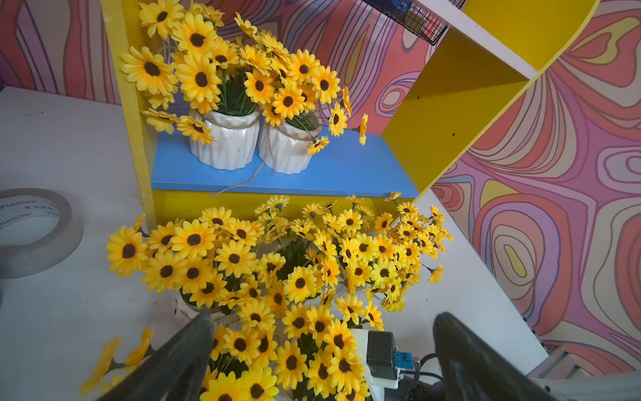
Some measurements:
Estimate how far from the lens the tape roll at (x=58, y=230) is. Roughly is fine. Reply in plain English.
It's about 11 inches away.
how should the end effector move to reach the twine-tied sunflower pot at (x=228, y=153), relative to itself
Roughly is fine. Reply in plain English.
Head 5 inches to the left, 0 inches up and 9 inches forward.
Does the tape roll at (x=58, y=230) appear on the left or right relative to the tool tip? Reply in plain English.
Left, that's it.
